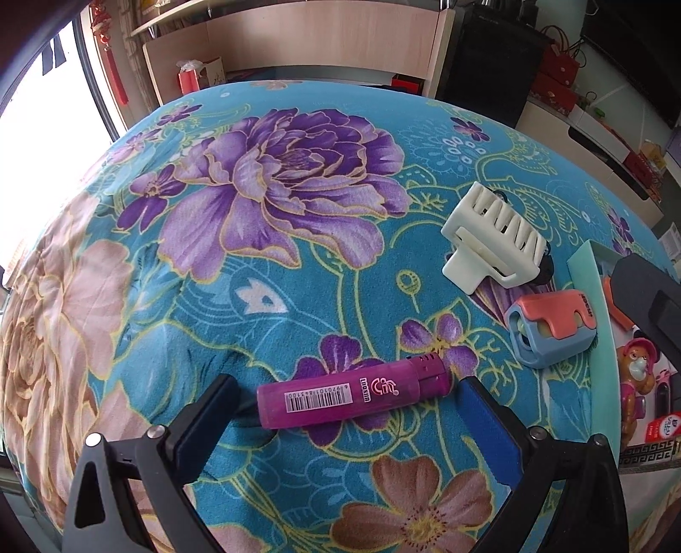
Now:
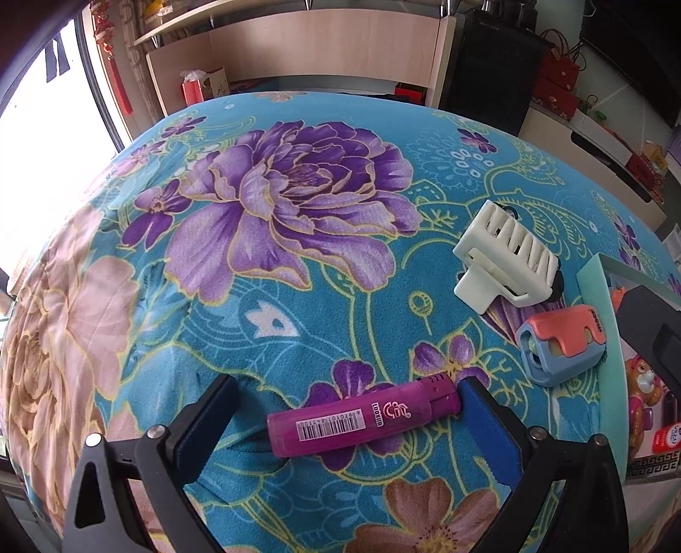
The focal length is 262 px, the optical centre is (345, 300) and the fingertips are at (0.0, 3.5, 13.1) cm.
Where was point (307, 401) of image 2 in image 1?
[294, 375]
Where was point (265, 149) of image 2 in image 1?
[259, 135]
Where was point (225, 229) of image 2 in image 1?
[218, 210]
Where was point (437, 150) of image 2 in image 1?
[429, 137]
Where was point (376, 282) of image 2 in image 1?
[364, 260]
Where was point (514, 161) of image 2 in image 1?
[507, 150]
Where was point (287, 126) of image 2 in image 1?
[282, 113]
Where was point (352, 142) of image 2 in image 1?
[345, 129]
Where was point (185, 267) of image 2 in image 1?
[178, 247]
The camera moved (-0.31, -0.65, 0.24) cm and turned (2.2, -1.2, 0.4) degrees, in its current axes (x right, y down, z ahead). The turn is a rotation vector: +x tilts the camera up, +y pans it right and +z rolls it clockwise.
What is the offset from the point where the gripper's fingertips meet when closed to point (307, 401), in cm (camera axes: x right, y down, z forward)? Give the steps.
Match in image 1: (294, 375)
Lens distortion: too large to triangulate
Depth by eye ≈ 10.7 cm
Right of the camera ≈ -1.7 cm
Down from the camera ≈ 4.4 cm
Offset = (right, down, depth) - fingertips = (-1.7, 4.4, 10.7) - (0.0, 3.5, 13.1) = (-1.7, 0.9, -2.4) cm
Would the fingertips close on that exact spot? yes
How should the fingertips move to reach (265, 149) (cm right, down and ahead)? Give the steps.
Match in image 1: (259, 135)
Lens distortion: too large to triangulate
Depth by eye ≈ 19.8 cm
Right of the camera ≈ -7.1 cm
Down from the camera ≈ -13.4 cm
Offset = (right, down, depth) - fingertips = (-7.1, -13.4, 19.8) - (0.0, 3.5, 13.1) = (-7.1, -16.9, 6.7) cm
Would the fingertips close on that exact spot? no
